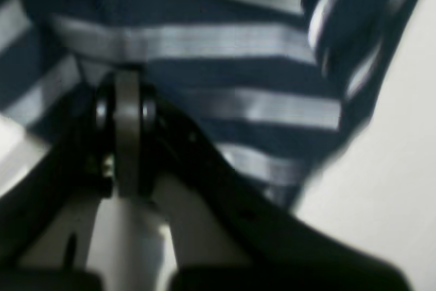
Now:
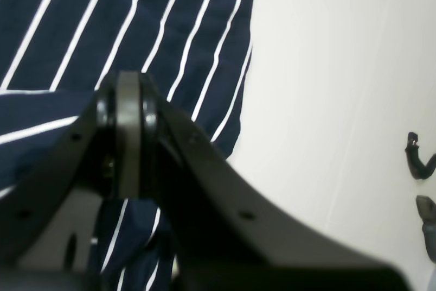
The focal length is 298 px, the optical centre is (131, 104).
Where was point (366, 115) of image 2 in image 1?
out of view
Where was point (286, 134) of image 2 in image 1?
[417, 115]
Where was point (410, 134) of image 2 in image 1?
out of view
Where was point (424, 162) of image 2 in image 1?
out of view
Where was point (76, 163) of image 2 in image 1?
on the gripper
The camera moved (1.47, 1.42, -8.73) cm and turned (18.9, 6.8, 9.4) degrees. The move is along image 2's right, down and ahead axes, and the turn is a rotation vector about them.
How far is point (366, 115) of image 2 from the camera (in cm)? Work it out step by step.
Match in image 1: out of view, so can't triangulate
Estimated depth ≈ 34.3 cm
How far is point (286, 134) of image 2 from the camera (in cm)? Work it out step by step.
Match in image 1: (417, 115)
Lens distortion: too large to triangulate
Estimated depth ≈ 29.0 cm
